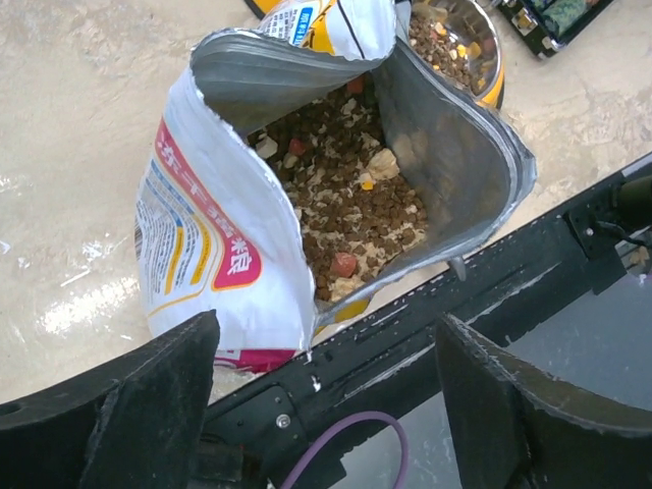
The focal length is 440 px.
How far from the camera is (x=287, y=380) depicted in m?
0.437

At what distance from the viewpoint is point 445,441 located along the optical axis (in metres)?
0.463

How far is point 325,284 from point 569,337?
1.292 ft

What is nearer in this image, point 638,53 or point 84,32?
point 84,32

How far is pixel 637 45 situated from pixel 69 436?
835 mm

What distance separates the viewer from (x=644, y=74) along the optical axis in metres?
0.633

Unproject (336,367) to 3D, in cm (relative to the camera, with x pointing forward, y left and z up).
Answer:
(45.0, -1.1, -12.6)

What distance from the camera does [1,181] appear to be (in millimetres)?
403

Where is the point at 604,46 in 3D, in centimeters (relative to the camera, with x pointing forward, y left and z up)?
(61.9, -41.0, 29.2)

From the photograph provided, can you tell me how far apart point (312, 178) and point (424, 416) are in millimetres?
301

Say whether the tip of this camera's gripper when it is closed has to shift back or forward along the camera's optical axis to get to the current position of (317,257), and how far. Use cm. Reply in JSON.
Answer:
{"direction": "forward", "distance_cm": 14.1}

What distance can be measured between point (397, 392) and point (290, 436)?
11.8 centimetres

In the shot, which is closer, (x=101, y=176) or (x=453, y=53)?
(x=101, y=176)

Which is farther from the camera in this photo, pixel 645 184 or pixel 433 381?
pixel 645 184

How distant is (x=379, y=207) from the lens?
0.979 feet

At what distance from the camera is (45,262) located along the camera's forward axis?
1.320 ft

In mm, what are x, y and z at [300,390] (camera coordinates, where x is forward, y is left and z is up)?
(438, 25, -146)

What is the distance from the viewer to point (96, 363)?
1.315 ft

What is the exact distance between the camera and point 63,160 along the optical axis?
418mm

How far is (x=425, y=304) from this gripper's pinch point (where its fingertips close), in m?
0.357

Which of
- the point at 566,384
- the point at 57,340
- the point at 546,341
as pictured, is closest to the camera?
the point at 566,384

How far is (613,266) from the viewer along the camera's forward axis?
0.554 m

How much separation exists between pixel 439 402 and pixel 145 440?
1.399 ft

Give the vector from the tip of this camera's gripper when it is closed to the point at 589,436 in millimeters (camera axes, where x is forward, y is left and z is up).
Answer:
(-94, -34, 0)

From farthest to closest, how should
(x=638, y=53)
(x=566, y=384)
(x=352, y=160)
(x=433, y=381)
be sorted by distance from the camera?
(x=638, y=53), (x=433, y=381), (x=352, y=160), (x=566, y=384)

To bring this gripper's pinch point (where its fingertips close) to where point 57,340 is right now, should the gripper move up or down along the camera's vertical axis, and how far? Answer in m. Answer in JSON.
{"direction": "down", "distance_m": 0.060}

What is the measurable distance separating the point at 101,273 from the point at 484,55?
486 millimetres
